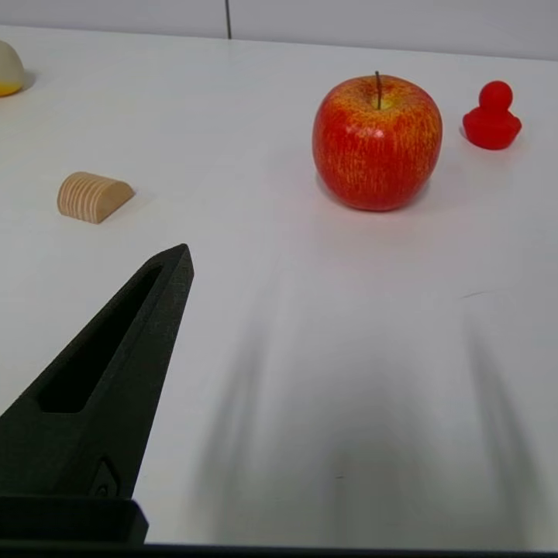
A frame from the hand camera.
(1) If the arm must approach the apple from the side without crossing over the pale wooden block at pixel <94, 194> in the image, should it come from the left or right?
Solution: Right.
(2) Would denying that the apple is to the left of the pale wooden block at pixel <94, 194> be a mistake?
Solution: No.
